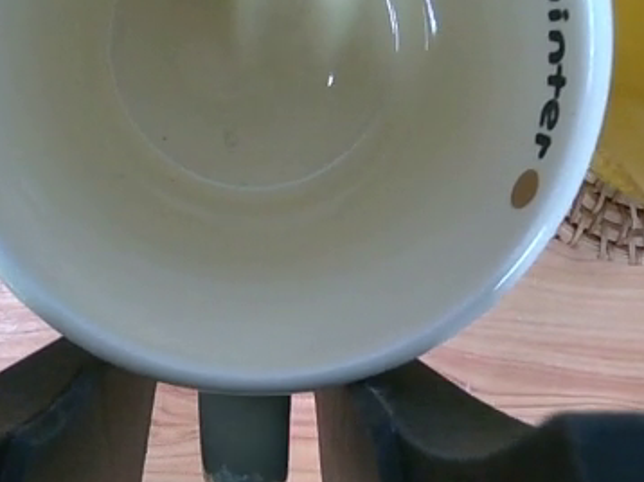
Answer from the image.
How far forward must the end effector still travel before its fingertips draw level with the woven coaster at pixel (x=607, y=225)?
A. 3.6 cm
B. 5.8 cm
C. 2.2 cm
A

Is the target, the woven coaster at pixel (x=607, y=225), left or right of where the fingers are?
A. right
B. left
A

